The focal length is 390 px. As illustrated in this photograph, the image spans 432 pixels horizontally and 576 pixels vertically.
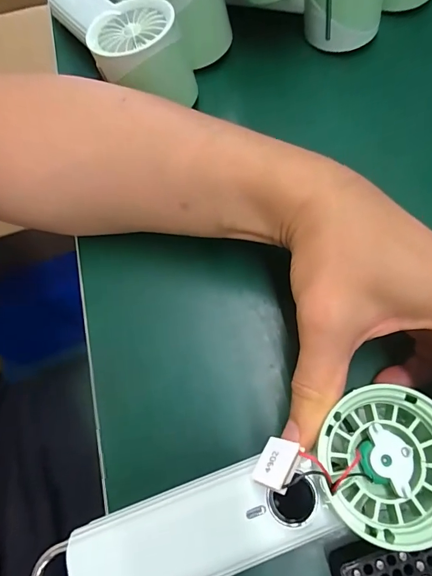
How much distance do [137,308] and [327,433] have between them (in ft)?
0.487

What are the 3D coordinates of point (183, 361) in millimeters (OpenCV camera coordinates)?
(-20, 46, 247)

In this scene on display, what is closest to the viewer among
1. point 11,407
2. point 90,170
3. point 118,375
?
point 90,170

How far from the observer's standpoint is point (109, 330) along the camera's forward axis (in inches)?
10.28

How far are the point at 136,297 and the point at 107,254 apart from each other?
38mm

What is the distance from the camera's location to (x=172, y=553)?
0.169 m

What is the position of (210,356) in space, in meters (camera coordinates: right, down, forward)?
(-0.003, 0.043, 0.245)

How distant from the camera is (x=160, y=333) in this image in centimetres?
25.5

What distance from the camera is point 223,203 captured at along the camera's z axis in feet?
0.668

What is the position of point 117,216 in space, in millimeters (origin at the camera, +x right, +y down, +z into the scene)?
(-60, -44, 244)

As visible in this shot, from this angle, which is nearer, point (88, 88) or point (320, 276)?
point (320, 276)

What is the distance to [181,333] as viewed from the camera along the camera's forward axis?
0.829 feet

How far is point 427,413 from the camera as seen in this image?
0.547 ft

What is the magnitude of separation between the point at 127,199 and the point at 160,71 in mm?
119

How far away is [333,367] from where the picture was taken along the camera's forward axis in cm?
16.4

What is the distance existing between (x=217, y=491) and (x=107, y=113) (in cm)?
20.2

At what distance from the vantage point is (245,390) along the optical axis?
0.234 metres

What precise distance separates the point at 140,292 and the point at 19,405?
0.247 meters

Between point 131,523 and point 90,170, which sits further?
point 90,170

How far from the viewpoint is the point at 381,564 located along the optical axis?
0.181 m

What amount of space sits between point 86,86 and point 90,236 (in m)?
0.094

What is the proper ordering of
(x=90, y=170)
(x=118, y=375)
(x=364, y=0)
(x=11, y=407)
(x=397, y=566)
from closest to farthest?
(x=397, y=566) → (x=90, y=170) → (x=118, y=375) → (x=364, y=0) → (x=11, y=407)

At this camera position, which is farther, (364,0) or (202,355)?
(364,0)
